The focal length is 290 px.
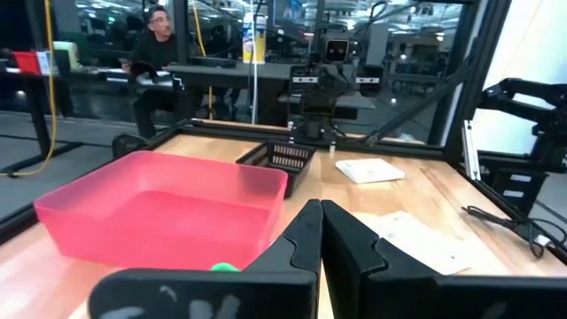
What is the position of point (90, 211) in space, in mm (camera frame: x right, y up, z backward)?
(-257, -64, -374)

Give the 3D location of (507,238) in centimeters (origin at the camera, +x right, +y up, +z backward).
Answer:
(33.6, -11.5, -43.1)

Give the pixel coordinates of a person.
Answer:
(158, 40)

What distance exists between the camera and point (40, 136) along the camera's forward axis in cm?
253.1

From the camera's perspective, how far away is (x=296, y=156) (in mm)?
607

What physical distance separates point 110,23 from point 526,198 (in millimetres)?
3613

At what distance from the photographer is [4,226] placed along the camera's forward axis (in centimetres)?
34.0

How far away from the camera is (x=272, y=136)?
0.768 metres

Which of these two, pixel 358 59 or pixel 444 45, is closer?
pixel 358 59

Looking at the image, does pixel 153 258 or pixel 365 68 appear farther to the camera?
pixel 365 68

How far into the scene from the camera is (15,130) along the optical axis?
309.7 centimetres

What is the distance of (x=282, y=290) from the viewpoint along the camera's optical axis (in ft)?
0.115

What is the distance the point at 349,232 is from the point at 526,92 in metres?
0.858

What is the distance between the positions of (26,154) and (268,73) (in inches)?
110.36

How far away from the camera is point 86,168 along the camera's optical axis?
2.478m

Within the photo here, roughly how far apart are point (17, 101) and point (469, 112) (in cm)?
449.3

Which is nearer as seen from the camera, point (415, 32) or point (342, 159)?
point (342, 159)

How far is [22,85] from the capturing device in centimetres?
230.8
